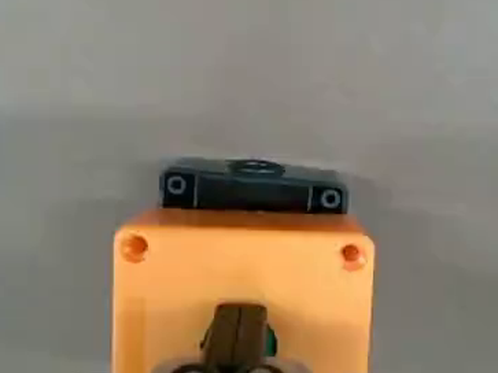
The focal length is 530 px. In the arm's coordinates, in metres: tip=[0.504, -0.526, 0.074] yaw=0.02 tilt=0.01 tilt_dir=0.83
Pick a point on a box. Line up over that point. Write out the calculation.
Box: pixel (242, 263)
Where the gripper would land: (253, 258)
Error right in the picture ~ -0.001 m
Error up in the picture ~ 0.019 m
Picture right, in the arm's axes = (cos(yaw), sin(yaw)) = (cos(0.02), sin(0.02)) = (1.000, 0.020)
Picture up, in the arm's axes = (-sin(yaw), cos(yaw)) = (-0.020, 1.000)
Move = error right * picture right + error up * picture up = -0.001 * (1.000, 0.020) + 0.019 * (-0.020, 1.000) = (-0.001, 0.019) m
New position = tip + move = (0.504, -0.526) + (-0.001, 0.019) = (0.503, -0.507) m
Length of the move = sqrt((-0.001)**2 + 0.019**2) = 0.019 m
Lined up before the move (within 0.02 m)? 0.019 < 0.02, so yes
